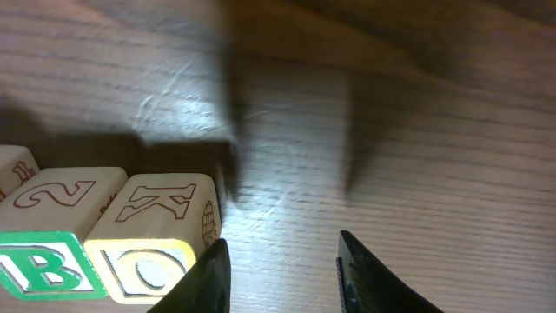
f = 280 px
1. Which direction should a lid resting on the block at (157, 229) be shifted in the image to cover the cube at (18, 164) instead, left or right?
left
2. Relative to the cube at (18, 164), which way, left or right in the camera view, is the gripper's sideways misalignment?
right
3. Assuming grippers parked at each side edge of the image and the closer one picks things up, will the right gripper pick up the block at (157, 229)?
no
